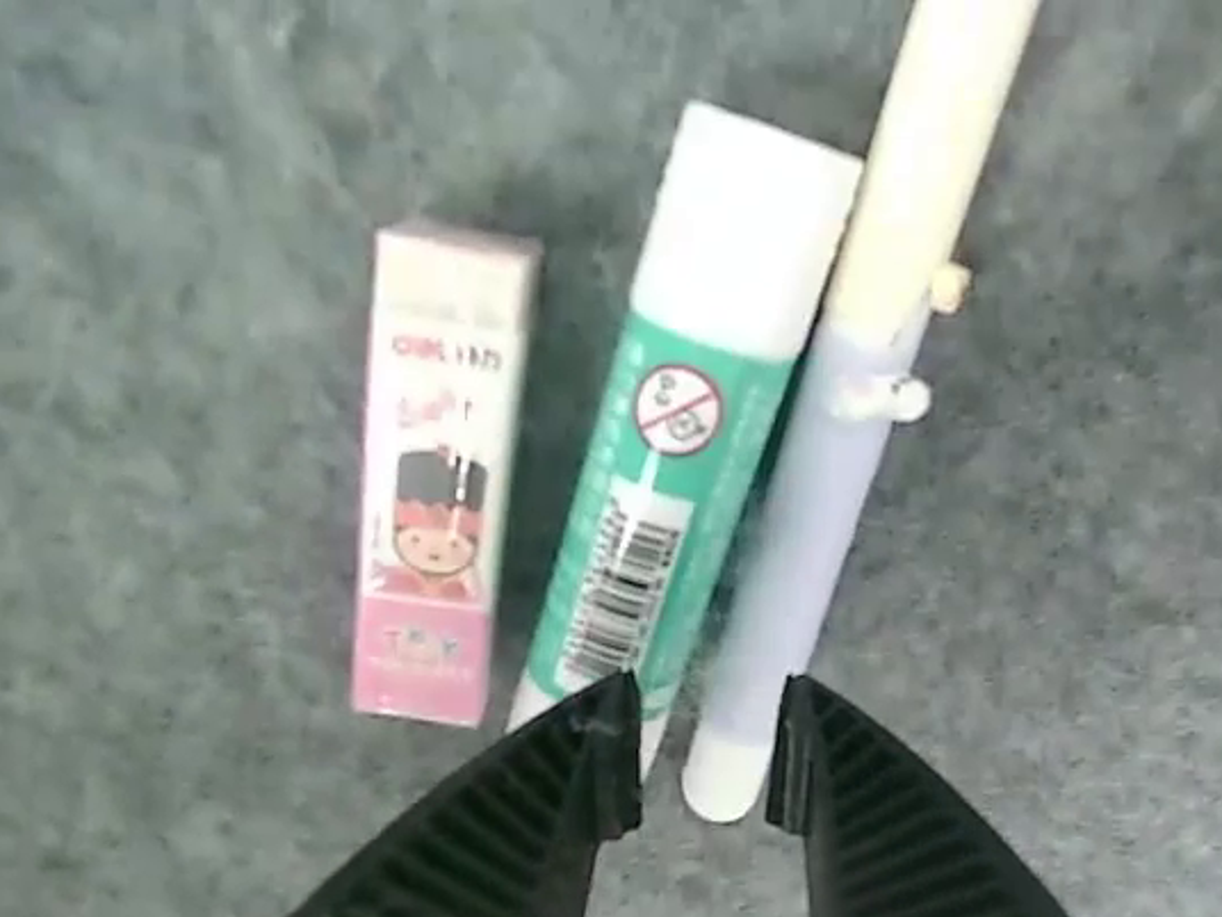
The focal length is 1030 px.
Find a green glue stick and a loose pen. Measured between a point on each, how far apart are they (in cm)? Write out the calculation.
Green glue stick: at (689, 411), depth: about 11.7 cm
Loose pen: at (858, 388), depth: about 12.3 cm
Difference in the image plane: about 2.0 cm
Depth difference = 12.3 - 11.7 = 0.6 cm
Straight-line distance = sqrt(difference in the image plane^2 + depth difference^2) = sqrt(2.0^2 + 0.6^2) = 2.1 cm
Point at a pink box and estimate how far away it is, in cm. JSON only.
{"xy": [441, 468], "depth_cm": 12.0}
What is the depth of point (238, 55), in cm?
11.6
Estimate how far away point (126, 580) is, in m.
0.14
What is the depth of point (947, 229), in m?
0.12
